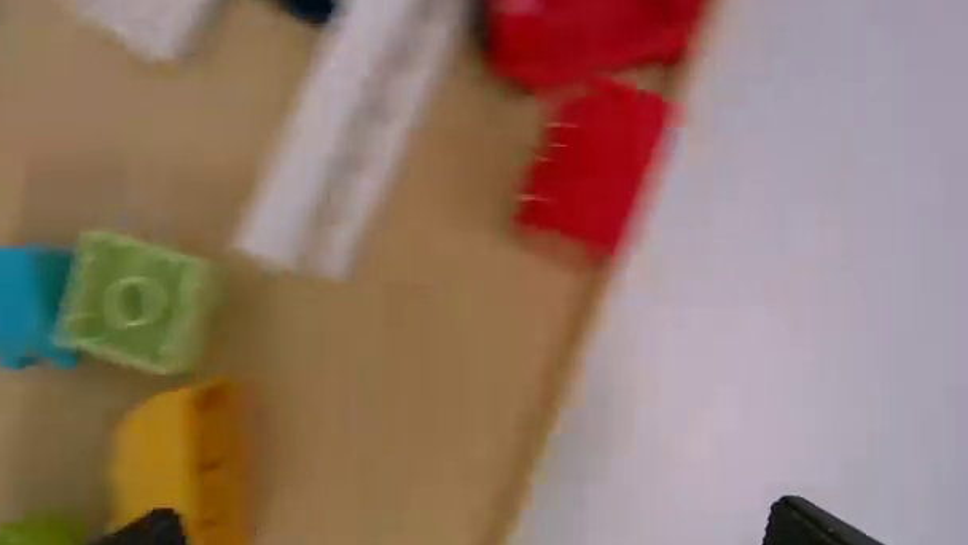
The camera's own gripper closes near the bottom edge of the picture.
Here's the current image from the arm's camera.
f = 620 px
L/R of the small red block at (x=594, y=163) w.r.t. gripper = right
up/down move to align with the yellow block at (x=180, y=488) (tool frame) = 3.9 cm down
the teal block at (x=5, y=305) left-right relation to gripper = left
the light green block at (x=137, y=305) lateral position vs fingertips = 9.3 cm to the left
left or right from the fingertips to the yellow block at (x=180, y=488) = left
